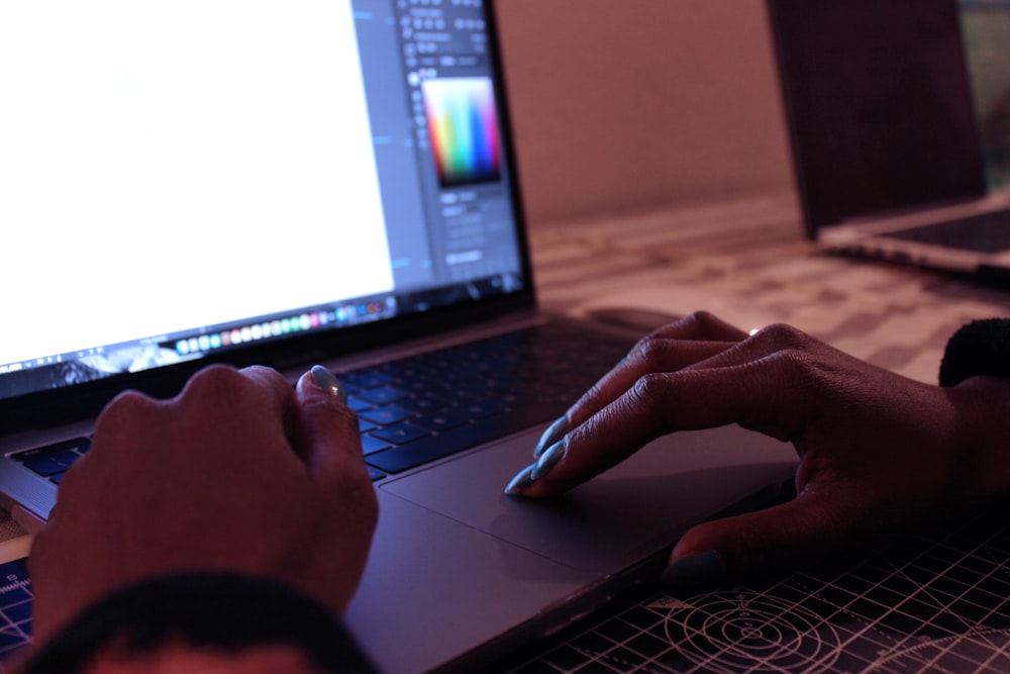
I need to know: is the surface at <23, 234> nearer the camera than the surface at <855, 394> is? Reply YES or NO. NO
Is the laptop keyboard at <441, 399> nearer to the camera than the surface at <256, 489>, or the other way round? The surface at <256, 489>
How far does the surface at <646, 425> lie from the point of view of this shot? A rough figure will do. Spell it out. Thirty-nine centimetres
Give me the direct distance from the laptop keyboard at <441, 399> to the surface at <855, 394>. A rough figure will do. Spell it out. Eighteen centimetres
